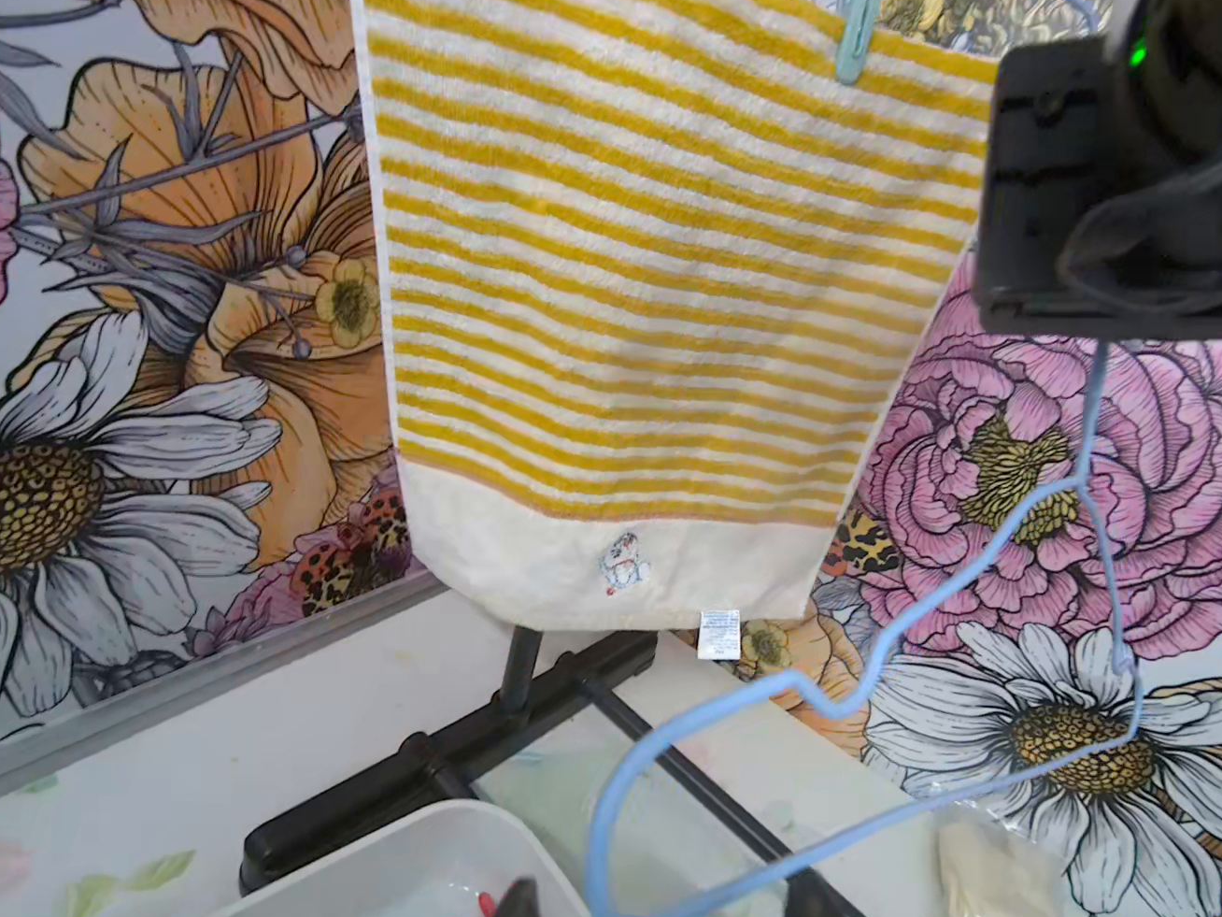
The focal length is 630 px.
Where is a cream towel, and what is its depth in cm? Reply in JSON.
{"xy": [675, 226], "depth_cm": 27.0}
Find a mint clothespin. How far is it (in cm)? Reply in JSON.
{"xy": [850, 55], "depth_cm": 24.7}
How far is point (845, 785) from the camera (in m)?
0.60
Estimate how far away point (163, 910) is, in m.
0.35
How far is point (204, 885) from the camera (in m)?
0.37
